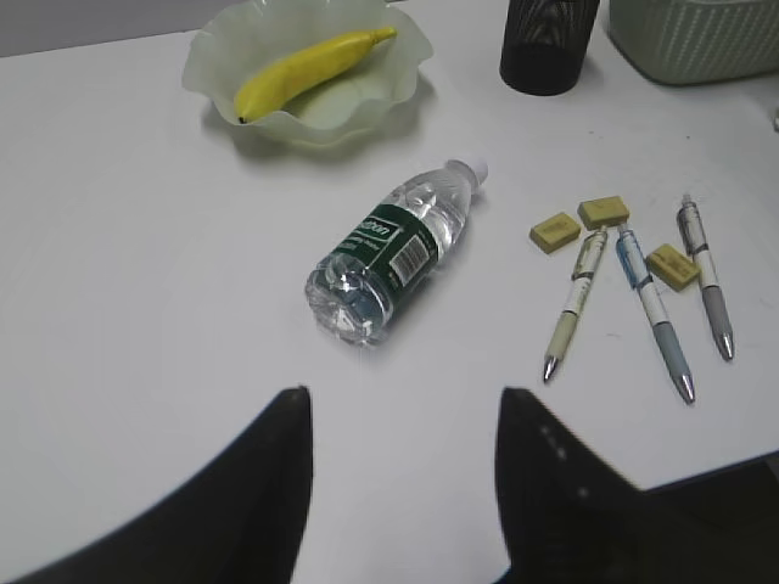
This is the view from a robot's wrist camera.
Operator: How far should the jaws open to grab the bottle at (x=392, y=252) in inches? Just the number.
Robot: 2.4
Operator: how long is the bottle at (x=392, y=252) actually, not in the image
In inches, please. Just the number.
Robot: 6.4
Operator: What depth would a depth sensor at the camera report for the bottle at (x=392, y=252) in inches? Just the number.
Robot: 14.9
